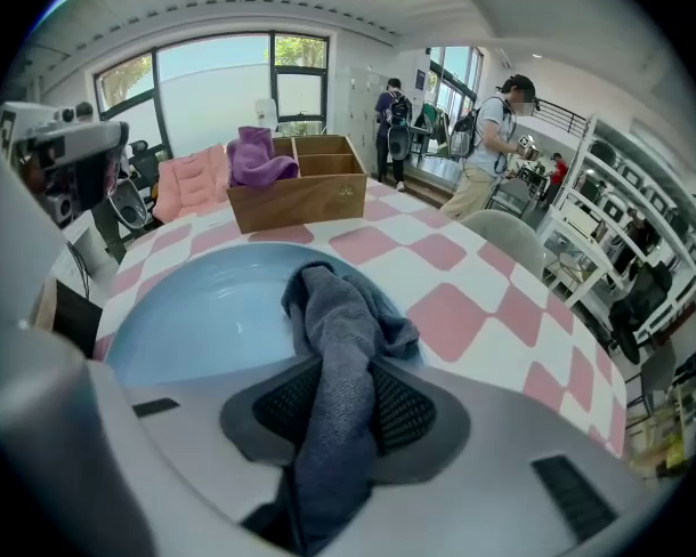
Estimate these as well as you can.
Q1. Give a pixel on a dark grey cloth, and its distance along the optical axis in centimetres. If something is missing from the image, reply "null".
A1. (x=344, y=328), 10 centimeters

Q2. Relative to the camera, is the purple cloth near (x=258, y=156) farther off than the spot at (x=341, y=315)? Write 1 for yes and 0 for no. If something is missing from the image, reply "null".
A2. 1

Q3. Is the light blue plate near (x=194, y=316) nearer than 30 centimeters to the camera or not? Write 1 for yes and 0 for no. If something is missing from the image, reply "null".
A3. 1

Q4. The spot at (x=339, y=268) and the spot at (x=468, y=287): distance? A rough figure will do.
A4. roughly 16 centimeters

Q5. The spot at (x=293, y=253) and the spot at (x=436, y=207): which of them is farther from the lens?
A5. The spot at (x=436, y=207), I'd say.

